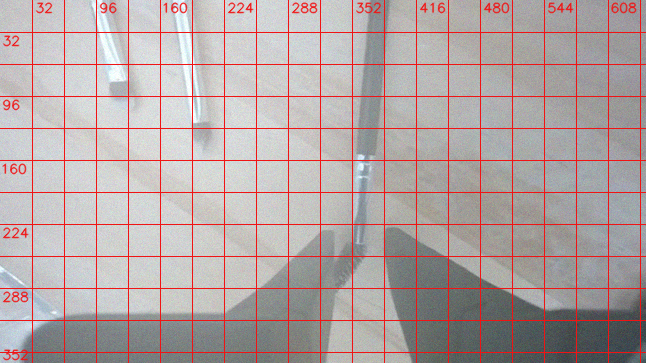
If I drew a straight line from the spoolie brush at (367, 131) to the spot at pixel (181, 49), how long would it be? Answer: 53 millimetres
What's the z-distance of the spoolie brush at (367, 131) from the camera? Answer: 84 millimetres
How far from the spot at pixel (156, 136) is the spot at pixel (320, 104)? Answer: 49 millimetres
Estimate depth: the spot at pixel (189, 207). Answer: 100 millimetres
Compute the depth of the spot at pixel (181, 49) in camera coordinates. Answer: 84 millimetres
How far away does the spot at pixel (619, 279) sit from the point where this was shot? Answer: 90 millimetres
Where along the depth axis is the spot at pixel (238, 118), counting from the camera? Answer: 89 millimetres
